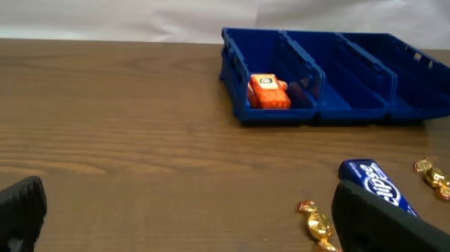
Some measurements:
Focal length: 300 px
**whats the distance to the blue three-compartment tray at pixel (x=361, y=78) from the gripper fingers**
Approx. 42.8 centimetres.

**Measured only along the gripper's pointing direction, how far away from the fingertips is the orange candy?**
Approx. 27.7 centimetres.

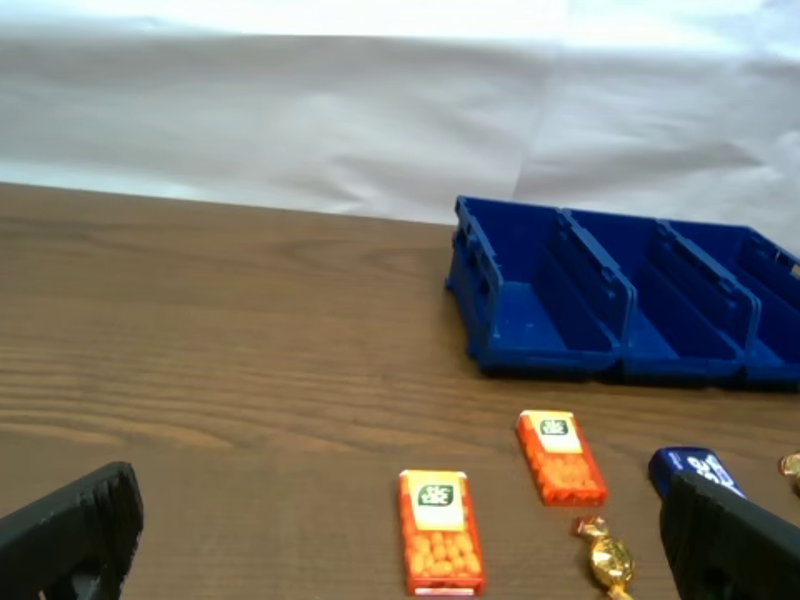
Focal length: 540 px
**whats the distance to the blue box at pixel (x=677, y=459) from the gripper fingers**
Approx. 29.3 centimetres.

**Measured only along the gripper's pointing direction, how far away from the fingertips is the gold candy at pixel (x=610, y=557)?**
Approx. 12.3 centimetres.

